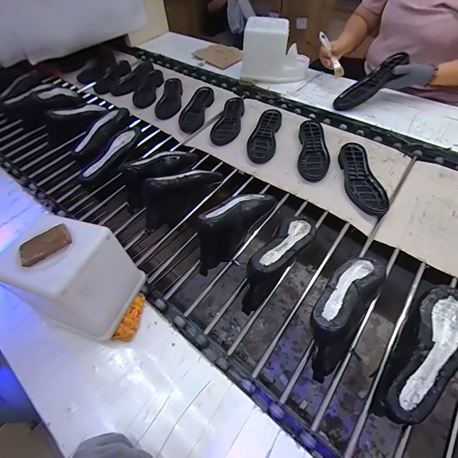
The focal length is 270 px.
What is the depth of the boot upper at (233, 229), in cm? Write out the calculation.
Endpoints: (266, 194), (201, 274)
Real size ≈ 24.1 cm
Apparent size = √((266 − 201)² + (274 − 194)²) = 103 px
Distance = focal length × real size / apparent size = 270 × 24.1 / 103 = 63.2 cm
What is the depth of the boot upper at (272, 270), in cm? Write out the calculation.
Endpoints: (311, 223), (241, 309)
Real size ≈ 23.5 cm
Apparent size = √((311 − 241)² + (309 − 223)²) = 111 px
Distance = focal length × real size / apparent size = 270 × 23.5 / 111 = 57.2 cm
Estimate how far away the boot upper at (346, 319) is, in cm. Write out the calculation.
Endpoints: (376, 259), (313, 378)
Real size ≈ 25.1 cm
Apparent size = √((376 − 313)² + (378 − 259)²) = 135 px
Distance = focal length × real size / apparent size = 270 × 25.1 / 135 = 50.2 cm
